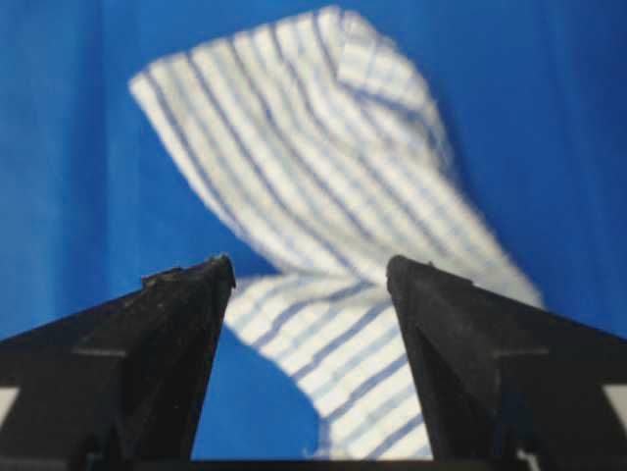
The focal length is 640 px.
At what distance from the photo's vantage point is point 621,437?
0.066m

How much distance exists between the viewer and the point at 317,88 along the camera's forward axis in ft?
1.179

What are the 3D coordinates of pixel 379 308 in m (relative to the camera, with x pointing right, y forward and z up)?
(0.036, 0.330, -0.033)

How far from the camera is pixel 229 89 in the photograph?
36.6cm

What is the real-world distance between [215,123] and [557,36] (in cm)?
21.7

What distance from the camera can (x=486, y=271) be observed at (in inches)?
13.26

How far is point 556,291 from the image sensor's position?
34.5 centimetres

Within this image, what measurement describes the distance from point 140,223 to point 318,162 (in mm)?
103

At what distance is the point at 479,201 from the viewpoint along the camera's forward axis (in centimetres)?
35.8

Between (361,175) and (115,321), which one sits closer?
(115,321)

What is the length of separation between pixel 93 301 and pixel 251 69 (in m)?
0.158

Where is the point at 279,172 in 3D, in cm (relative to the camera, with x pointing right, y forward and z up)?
(-1.7, 35.3, 4.0)

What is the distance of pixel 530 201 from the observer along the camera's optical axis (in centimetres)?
36.0

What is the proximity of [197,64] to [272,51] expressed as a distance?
0.145 ft

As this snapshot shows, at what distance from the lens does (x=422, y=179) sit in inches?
13.70

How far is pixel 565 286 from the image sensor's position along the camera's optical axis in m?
0.346

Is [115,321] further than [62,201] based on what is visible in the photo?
No

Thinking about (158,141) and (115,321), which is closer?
(115,321)

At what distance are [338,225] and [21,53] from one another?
0.212 metres

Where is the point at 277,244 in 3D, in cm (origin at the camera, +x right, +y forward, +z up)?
(-1.7, 34.1, 0.0)

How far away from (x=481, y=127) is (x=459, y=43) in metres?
0.056
